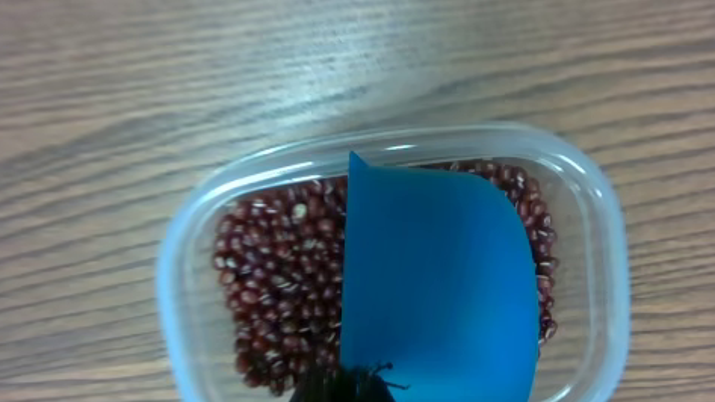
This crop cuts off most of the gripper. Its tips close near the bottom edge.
Operator: How much lateral travel brings the tool tip in line with the scoop (inches)? Just the number. Use signs: + is right.
Robot: 0.7
Operator: How much lateral travel brings the tool tip in line with the bowl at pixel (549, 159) (inches)? Just the number. Use signs: + is right.
Robot: 2.5
Operator: Forward gap along the gripper's pointing direction between gripper tips and the bowl (inches)? Just the number.
Robot: 3.3
